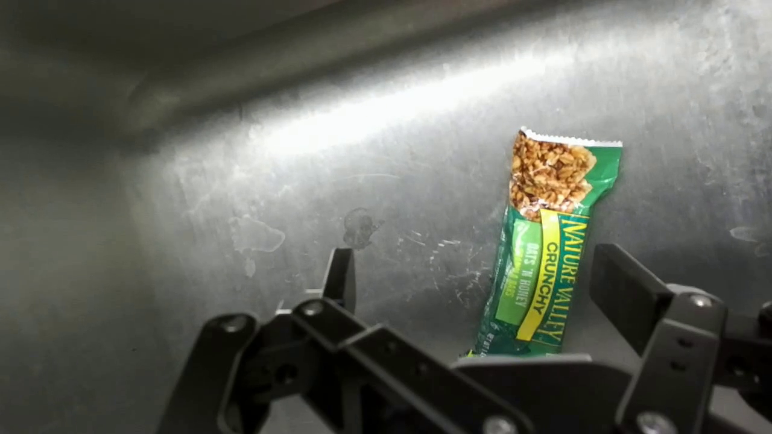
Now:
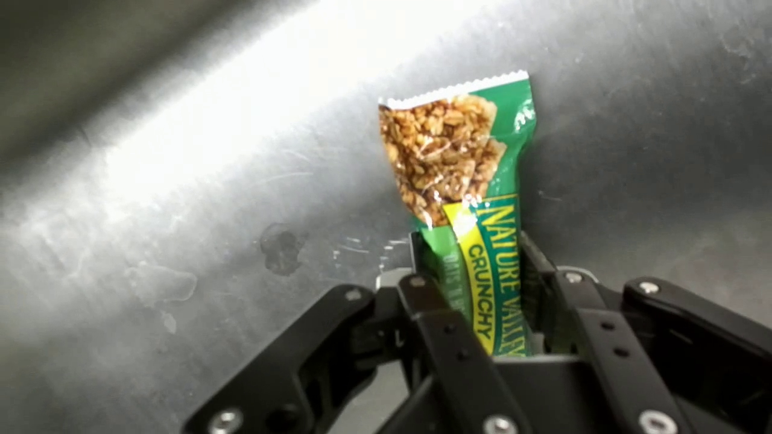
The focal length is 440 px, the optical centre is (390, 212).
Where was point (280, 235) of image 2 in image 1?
[362, 217]
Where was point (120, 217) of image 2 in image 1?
[243, 176]
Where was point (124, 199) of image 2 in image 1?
[251, 164]
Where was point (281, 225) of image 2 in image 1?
[365, 210]
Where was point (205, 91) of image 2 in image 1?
[341, 103]
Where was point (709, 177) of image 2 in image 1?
[676, 242]
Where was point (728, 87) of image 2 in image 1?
[697, 184]
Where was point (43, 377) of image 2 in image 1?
[147, 282]
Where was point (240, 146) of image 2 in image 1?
[354, 146]
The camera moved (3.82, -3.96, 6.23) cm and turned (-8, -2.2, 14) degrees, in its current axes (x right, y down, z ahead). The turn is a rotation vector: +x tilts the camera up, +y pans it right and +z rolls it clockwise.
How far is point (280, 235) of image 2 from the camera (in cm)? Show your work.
In image 1: (362, 217)
Lens distortion: small
With the camera's turn undone = (362, 217) rotated by (8, 2.2, -14) degrees = (373, 161)
Shift in x = 373 - 280 = 93 px
Pixels from centre = 373 - 390 = -17 px
Depth = (focal length × move right - pixels from centre × move ahead) / shift = (440 × 3.82 - (-17) × 6.23) / 93 = (1680.8 - (-105.91)) / 93 = 1786.71 / 93 = 19.2 cm
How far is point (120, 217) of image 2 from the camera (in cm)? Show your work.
In image 1: (243, 176)
Lens distortion: small
With the camera's turn undone = (243, 176) rotated by (8, 2.2, -14) degrees = (247, 150)
Shift in x = 247 - 120 = 127 px
Pixels from centre = 247 - 390 = -143 px
Depth = (focal length × move right - pixels from centre × move ahead) / shift = (440 × 3.82 - (-143) × 6.23) / 127 = (1680.8 - (-890.89)) / 127 = 2571.69 / 127 = 20.2 cm
